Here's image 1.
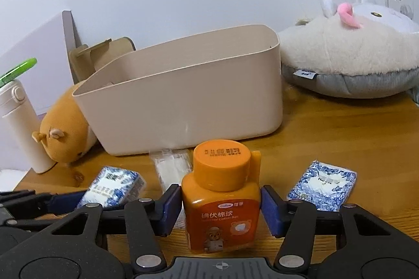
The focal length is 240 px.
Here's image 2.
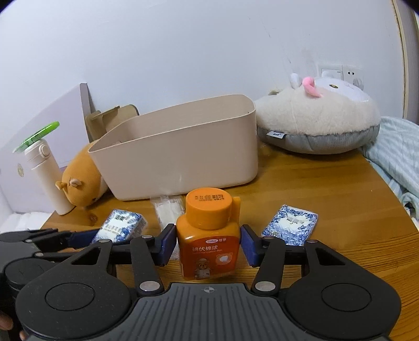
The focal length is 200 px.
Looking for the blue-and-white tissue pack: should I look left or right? Right
